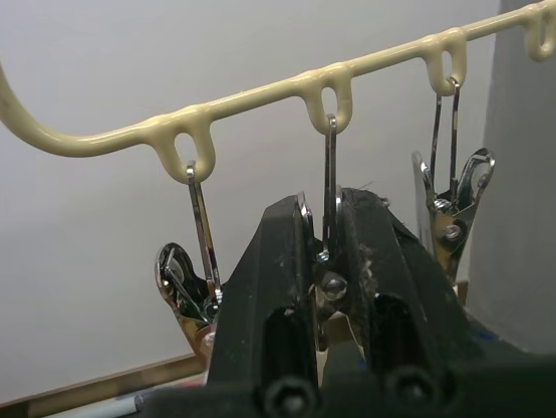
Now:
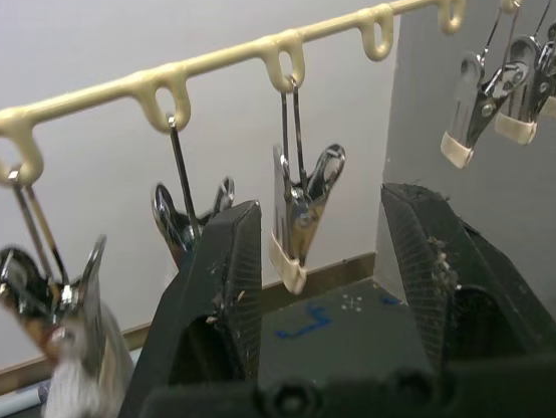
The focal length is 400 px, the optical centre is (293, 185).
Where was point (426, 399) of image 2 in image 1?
on the gripper
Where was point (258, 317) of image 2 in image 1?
on the gripper
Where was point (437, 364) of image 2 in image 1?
on the gripper
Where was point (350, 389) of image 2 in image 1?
on the gripper
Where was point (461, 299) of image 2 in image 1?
on the gripper
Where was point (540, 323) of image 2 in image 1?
on the gripper
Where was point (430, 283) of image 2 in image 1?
on the gripper
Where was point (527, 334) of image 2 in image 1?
on the gripper
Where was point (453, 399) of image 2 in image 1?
on the gripper
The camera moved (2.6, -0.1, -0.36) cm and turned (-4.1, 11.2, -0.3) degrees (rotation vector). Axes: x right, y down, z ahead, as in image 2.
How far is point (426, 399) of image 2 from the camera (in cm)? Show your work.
Same point in image 1: it moves with the camera, so can't triangulate
Depth by eye ~ 5.2 cm
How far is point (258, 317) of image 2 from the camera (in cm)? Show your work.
Same point in image 1: it moves with the camera, so can't triangulate
Depth by eye ~ 8.3 cm
